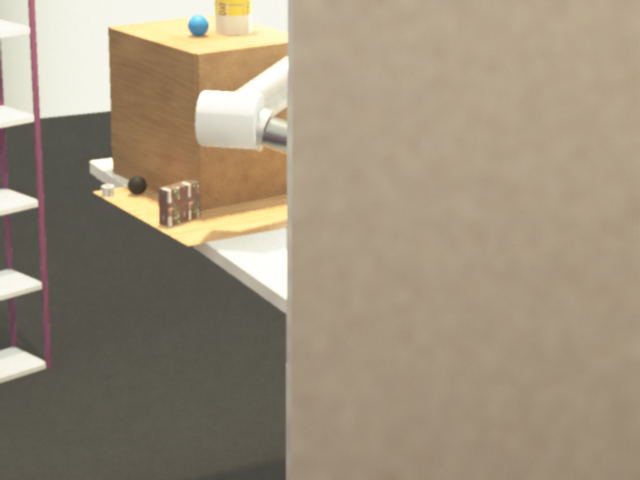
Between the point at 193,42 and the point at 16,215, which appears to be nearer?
the point at 193,42

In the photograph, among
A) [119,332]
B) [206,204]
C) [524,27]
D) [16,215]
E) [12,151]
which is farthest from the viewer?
[12,151]

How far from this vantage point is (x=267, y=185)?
3248 millimetres

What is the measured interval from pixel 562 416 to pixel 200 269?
2735mm

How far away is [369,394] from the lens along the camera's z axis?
2770 mm

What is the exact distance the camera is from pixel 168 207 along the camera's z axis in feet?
9.997

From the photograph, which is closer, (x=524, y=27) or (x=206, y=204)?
(x=524, y=27)

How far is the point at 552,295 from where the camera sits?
290.0 cm

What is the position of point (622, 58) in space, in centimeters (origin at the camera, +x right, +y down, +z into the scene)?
(54.4, -32.6, 282.1)

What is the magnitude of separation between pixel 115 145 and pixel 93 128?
4187 millimetres

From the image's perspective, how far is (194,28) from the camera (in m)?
3.217

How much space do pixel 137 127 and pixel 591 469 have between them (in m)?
1.167

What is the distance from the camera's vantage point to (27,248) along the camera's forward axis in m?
5.778

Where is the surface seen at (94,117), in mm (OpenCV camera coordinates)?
(-1111, -603, 7733)

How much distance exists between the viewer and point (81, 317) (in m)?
5.107

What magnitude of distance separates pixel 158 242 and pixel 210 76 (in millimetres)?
2813

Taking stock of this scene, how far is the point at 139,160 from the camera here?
10.898 ft
